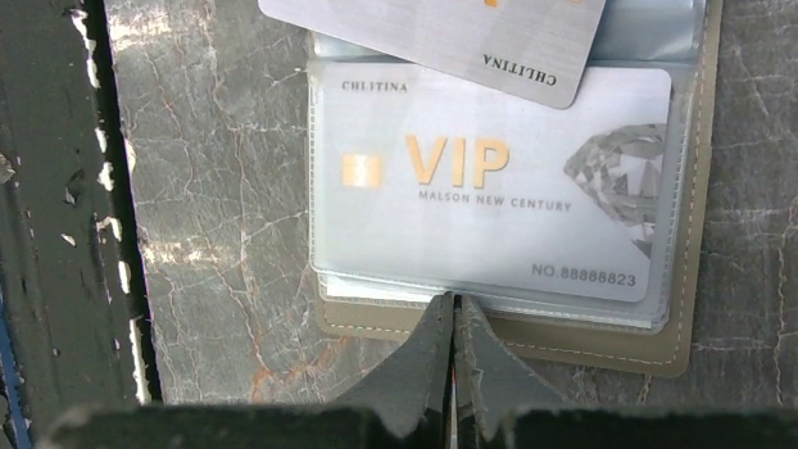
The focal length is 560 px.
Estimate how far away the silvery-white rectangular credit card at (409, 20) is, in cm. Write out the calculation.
Physical size ≈ 7.8 cm
Endpoints: (284, 20), (598, 20)
Size in pixels = 598 - 284 = 314 px
Depth = focal length · physical size / size in pixels = 560 · 7.8 / 314 = 13.9 cm
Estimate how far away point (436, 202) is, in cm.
14.1
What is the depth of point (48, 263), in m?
0.195
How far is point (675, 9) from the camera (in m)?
0.121
